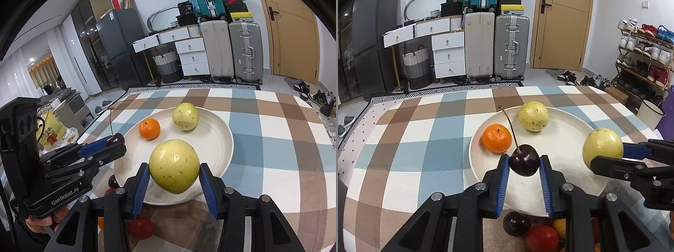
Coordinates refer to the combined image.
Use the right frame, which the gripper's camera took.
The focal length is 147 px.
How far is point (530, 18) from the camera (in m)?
1.774
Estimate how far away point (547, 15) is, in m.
1.782
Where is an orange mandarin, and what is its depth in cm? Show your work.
Pixel: (496, 138)
Opposite edges: (486, 128), (507, 149)
Apparent span = √((507 − 486)² + (149 − 128)²) = 30 px
Actual span ≈ 4.8 cm
Depth = focal length × actual span ÷ apparent span = 147 × 4.8 ÷ 30 = 23.5 cm
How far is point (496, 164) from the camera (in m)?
0.215
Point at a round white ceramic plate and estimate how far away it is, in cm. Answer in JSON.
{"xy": [575, 142], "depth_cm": 26.3}
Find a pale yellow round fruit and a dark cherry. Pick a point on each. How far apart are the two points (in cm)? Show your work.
Pale yellow round fruit: pixel (533, 116), depth ≈ 25.2 cm
Dark cherry: pixel (524, 163), depth ≈ 12.1 cm
Difference in the image plane ≈ 4.7 cm
Depth difference = 25.2 − 12.1 = 13.1 cm
Straight-line distance = √(difference in the image plane² + depth difference²) = √(4.7² + 13.1²) = 13.9 cm
